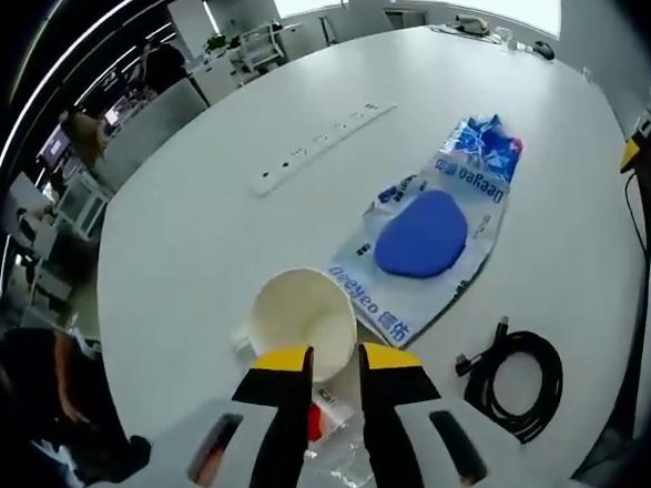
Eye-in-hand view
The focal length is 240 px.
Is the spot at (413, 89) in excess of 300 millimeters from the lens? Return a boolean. true
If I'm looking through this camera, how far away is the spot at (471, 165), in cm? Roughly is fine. approx. 22 centimeters
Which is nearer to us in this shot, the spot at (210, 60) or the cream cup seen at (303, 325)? the cream cup seen at (303, 325)
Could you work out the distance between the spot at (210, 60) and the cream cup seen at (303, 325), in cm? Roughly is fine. approx. 332 centimeters
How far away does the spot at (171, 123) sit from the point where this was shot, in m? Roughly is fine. approx. 0.66 meters
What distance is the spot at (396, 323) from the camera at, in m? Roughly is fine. approx. 0.18 meters
